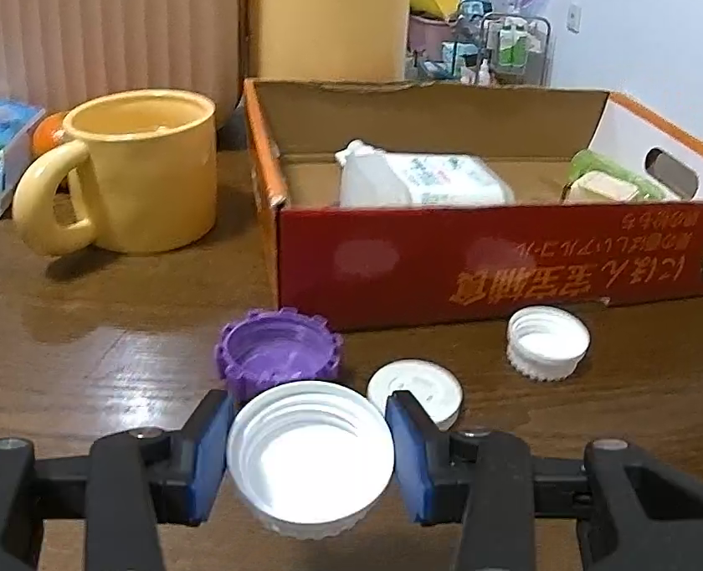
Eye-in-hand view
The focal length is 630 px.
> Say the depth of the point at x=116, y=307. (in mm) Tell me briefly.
The camera is separated from the point at x=116, y=307 by 322 mm.
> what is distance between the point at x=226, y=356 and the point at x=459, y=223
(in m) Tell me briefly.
The point at x=226, y=356 and the point at x=459, y=223 sit about 0.123 m from each other.
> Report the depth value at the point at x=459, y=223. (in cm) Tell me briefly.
In camera coordinates, the point at x=459, y=223 has a depth of 29.2 cm.
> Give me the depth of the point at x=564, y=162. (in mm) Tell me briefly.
The distance from the camera to the point at x=564, y=162 is 546 mm.
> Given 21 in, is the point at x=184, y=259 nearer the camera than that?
Yes.
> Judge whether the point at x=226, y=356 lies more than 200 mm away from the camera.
Yes.
